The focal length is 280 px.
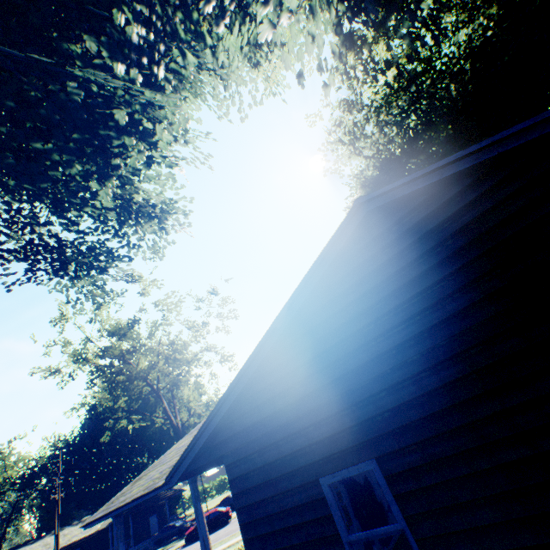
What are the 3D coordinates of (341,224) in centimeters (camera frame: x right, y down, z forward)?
(105, -79, 433)

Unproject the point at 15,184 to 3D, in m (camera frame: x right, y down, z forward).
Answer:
(-11.43, -3.99, 12.09)

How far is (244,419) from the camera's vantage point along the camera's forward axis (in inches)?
217

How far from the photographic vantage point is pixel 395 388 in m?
3.94

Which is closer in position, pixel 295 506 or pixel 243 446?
pixel 295 506

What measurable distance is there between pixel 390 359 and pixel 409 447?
3.71ft

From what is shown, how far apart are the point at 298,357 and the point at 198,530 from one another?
8.31m

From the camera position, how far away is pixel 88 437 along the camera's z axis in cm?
5409

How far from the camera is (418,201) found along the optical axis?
168 inches

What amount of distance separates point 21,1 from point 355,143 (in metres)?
17.5

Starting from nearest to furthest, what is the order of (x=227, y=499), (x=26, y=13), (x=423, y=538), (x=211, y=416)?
1. (x=423, y=538)
2. (x=211, y=416)
3. (x=26, y=13)
4. (x=227, y=499)

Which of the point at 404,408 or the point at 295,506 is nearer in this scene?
the point at 404,408

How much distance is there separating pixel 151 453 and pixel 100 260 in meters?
55.2

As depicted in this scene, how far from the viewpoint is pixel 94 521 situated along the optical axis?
7.22 metres

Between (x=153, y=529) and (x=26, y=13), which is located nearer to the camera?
(x=26, y=13)

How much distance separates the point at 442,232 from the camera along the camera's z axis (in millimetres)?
3975

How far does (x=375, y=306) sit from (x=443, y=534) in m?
2.85

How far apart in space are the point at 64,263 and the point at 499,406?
871 inches

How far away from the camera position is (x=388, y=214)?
4516mm

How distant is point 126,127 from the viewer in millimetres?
13234

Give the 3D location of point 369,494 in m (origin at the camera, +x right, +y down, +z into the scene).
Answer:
(2.71, 6.32, 7.92)

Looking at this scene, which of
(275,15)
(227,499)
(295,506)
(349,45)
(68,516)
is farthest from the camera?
(68,516)

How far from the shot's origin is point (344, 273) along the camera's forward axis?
480 centimetres
